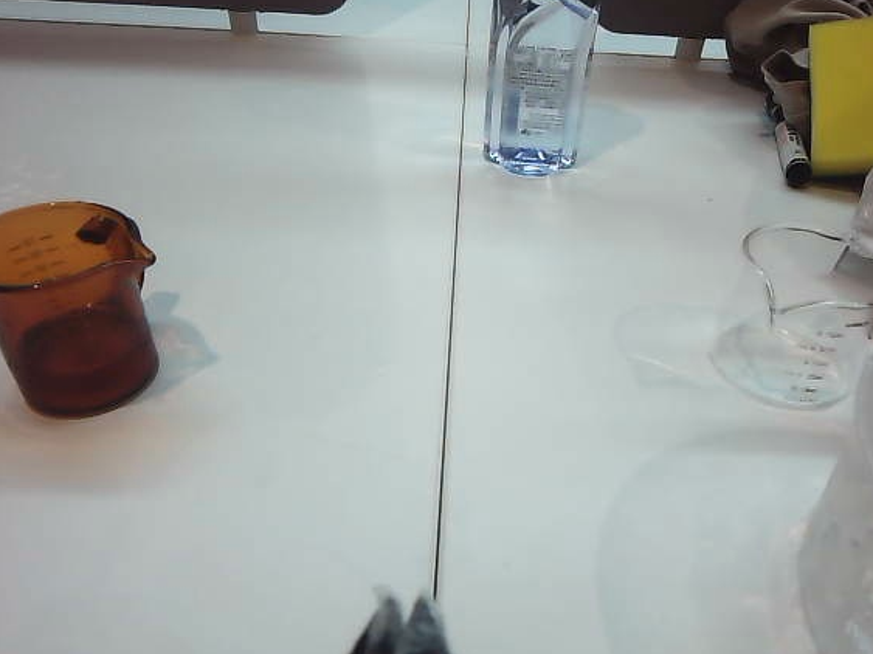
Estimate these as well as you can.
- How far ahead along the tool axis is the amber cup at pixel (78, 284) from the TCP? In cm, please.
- around 14.7 cm
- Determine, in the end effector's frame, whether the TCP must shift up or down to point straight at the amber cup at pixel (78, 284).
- down
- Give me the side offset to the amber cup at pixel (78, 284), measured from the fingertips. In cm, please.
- left by 12.7 cm
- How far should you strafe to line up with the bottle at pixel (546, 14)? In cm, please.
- right by 4.1 cm
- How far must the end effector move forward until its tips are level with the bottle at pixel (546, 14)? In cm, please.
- around 36.3 cm
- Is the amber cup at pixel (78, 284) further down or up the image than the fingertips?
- up
